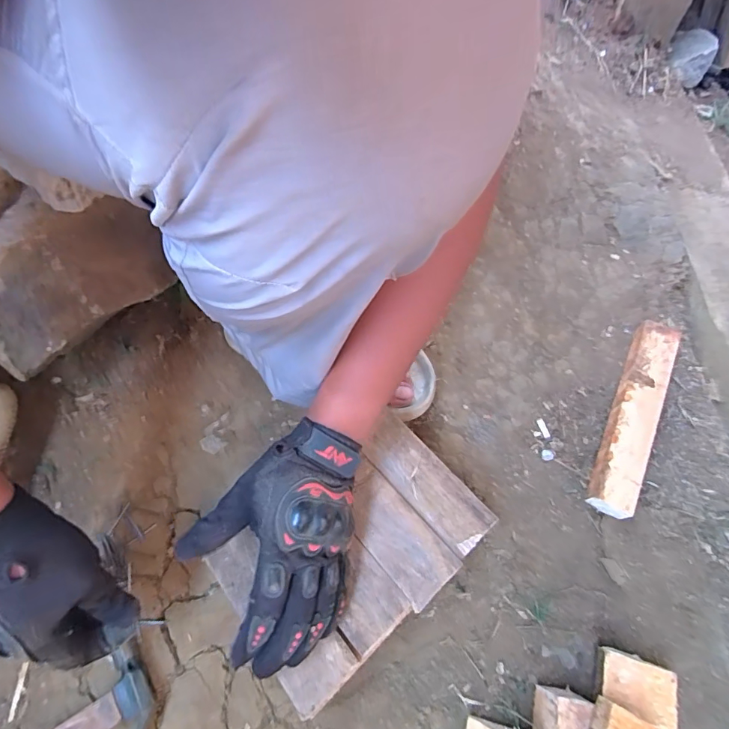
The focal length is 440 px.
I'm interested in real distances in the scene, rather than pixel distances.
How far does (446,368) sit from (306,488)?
0.306m

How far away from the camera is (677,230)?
669 millimetres

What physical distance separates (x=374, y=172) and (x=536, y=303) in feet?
1.855

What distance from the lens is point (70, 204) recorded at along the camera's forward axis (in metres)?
0.453

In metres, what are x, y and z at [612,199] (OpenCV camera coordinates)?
(0.374, -0.248, 0.670)

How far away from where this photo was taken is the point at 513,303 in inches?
25.28

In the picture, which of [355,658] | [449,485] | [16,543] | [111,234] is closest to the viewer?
[16,543]

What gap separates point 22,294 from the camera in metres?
0.478

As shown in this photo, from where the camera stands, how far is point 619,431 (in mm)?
537

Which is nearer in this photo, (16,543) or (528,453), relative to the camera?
(16,543)

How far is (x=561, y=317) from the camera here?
2.083 ft

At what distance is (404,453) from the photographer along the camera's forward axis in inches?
18.82

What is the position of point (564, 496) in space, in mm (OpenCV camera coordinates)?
(246, 163, 543)

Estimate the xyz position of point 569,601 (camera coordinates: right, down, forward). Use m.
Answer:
(0.228, 0.264, 0.489)

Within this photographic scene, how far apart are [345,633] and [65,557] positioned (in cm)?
23.7

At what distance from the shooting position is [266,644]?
334mm

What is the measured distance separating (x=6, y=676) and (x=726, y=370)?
0.890 metres

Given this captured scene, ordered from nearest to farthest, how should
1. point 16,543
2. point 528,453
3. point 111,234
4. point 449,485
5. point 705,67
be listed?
point 16,543 → point 449,485 → point 111,234 → point 528,453 → point 705,67

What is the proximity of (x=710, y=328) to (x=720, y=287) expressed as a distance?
6.4 centimetres

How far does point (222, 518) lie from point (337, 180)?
0.308m

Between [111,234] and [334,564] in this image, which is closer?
[334,564]

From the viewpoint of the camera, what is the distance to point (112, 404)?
0.577m

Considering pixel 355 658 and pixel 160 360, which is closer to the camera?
pixel 355 658
